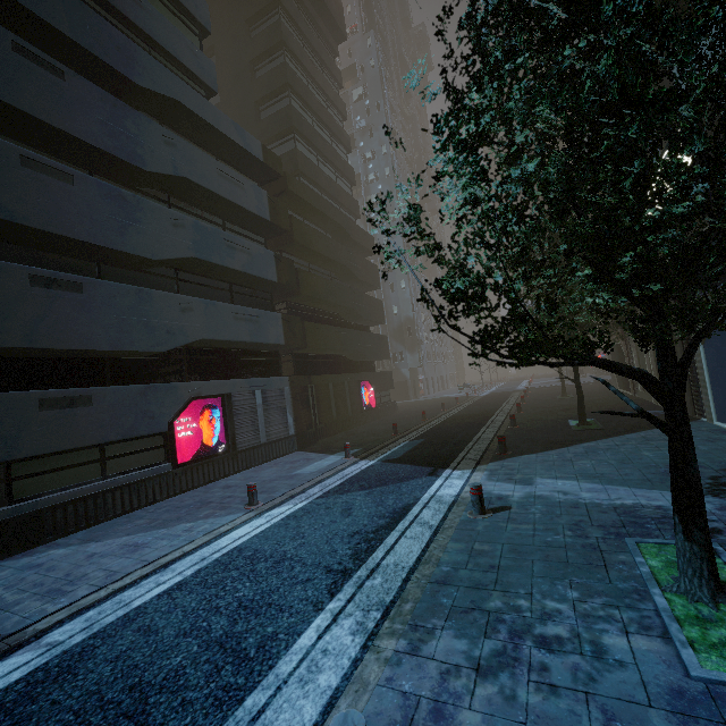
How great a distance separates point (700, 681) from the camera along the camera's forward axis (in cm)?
285

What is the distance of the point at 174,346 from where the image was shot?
11.9 metres

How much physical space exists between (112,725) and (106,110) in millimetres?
14455

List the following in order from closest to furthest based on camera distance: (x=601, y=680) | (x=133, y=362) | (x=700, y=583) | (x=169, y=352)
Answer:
(x=601, y=680), (x=700, y=583), (x=133, y=362), (x=169, y=352)

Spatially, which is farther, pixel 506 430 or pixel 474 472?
pixel 506 430

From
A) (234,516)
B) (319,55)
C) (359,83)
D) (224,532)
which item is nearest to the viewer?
(224,532)

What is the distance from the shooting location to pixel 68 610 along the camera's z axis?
5227mm

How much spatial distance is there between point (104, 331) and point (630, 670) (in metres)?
12.2

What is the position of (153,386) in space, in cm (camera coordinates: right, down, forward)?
(-640, 71, 1109)

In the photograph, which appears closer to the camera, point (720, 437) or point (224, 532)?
point (224, 532)

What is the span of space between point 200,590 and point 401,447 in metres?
10.1

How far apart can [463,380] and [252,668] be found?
7720 centimetres

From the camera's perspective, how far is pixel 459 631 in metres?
3.75

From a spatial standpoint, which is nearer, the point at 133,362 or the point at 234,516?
the point at 234,516

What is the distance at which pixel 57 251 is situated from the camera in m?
10.3

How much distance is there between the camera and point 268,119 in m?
24.6

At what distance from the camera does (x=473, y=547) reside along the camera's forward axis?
5492 millimetres

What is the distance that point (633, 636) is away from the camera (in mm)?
3383

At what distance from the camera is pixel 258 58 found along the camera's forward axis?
25.2 m

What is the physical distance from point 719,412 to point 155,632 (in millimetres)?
15065

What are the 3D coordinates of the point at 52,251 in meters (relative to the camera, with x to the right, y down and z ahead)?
(-8.76, -3.16, 10.25)

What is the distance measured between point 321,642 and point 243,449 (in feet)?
35.3

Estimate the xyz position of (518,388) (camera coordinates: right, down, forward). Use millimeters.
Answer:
(17832, 2918, 41500)
